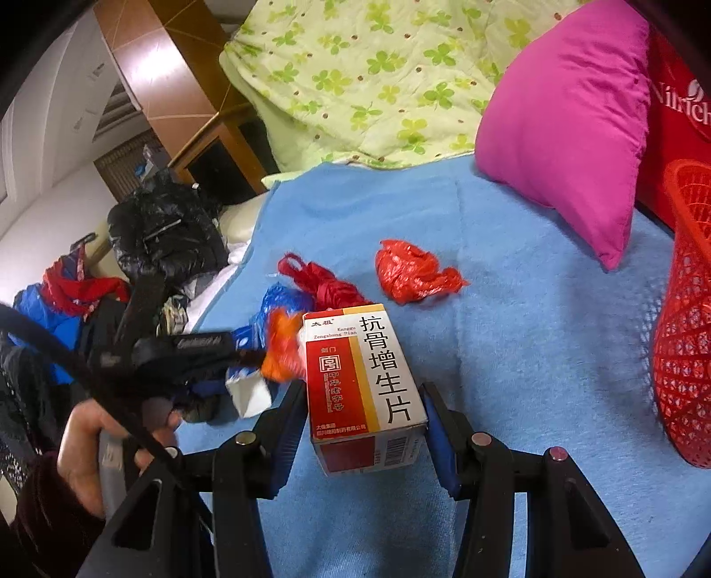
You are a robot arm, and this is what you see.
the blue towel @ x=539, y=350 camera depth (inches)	7.3
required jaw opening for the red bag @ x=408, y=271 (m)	0.055
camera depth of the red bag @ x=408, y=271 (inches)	10.0
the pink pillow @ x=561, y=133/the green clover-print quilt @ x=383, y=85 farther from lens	green clover-print quilt
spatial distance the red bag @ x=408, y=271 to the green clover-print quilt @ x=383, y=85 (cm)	81.0
